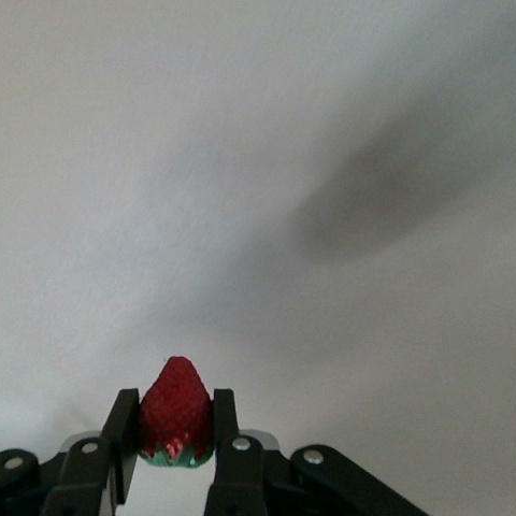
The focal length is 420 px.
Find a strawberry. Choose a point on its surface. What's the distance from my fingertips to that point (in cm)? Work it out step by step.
Where the fingertips would meet: pixel (176, 411), depth ~ 16.4 cm
Strawberry: pixel (175, 403), depth ~ 14.2 cm
Forward = object depth - fingertip depth = 14.2 - 16.4 = -2.2 cm
Right of the fingertips ~ 0.1 cm
Down from the fingertips ~ -1.1 cm
Distance = sqrt(forward**2 + right**2 + down**2) = sqrt((-2.2)**2 + 0.1**2 + (-1.1)**2) = 2.5 cm
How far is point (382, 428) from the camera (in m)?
0.266
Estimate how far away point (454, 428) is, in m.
0.249
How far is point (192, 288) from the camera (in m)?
0.266
